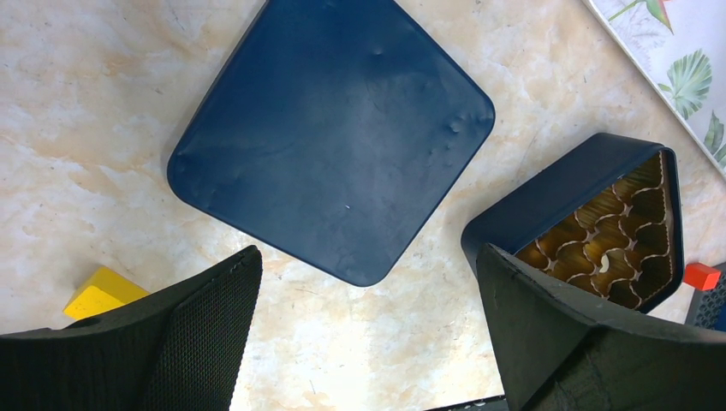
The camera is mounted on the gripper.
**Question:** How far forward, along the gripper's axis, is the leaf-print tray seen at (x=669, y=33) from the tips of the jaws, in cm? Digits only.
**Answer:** 24.8

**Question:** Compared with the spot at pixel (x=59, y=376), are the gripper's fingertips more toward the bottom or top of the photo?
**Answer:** top

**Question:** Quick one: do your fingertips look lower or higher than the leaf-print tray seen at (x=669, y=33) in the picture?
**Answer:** lower

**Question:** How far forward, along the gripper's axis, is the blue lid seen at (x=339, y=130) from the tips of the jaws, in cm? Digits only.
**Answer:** 12.5

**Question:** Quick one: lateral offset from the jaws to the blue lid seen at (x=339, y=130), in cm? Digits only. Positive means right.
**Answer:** -2.1

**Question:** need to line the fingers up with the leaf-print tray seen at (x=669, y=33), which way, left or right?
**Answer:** right

